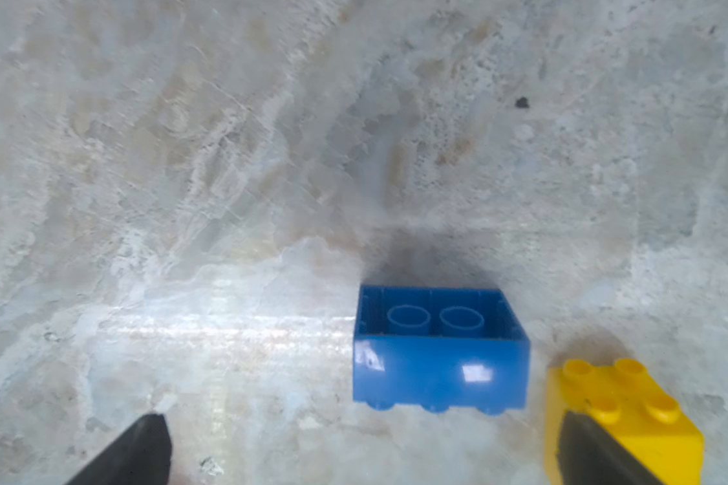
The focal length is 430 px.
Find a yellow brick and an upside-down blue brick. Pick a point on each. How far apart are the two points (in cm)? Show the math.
Yellow brick: at (630, 421), depth ≈ 12.3 cm
Upside-down blue brick: at (438, 366), depth ≈ 11.9 cm
Offset across the image ≈ 5.8 cm
Depth offset = 12.3 − 11.9 = 0.4 cm
Distance = √(offset across the image² + depth offset²) = √(5.8² + 0.4²) = 5.8 cm
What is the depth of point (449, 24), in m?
0.130
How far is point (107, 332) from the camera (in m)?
0.157
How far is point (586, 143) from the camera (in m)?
0.134
